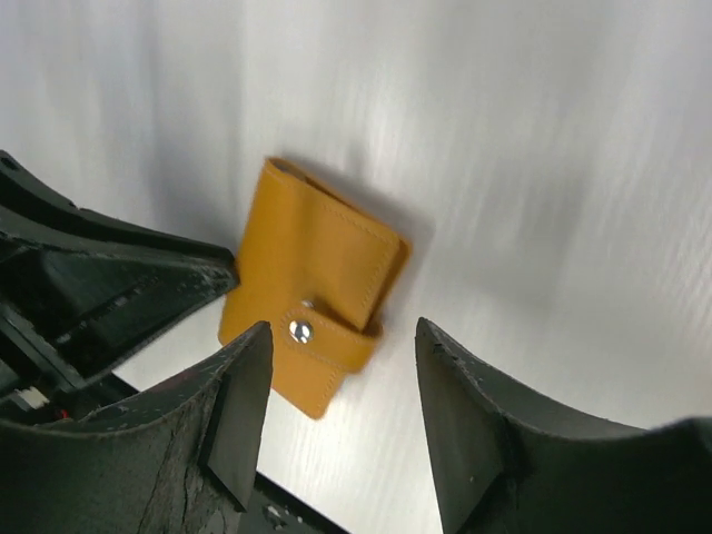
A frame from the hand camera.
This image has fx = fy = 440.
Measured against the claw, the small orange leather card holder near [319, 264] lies left.
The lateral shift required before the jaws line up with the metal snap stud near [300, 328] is 2 cm left.
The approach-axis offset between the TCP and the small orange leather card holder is 4 cm.
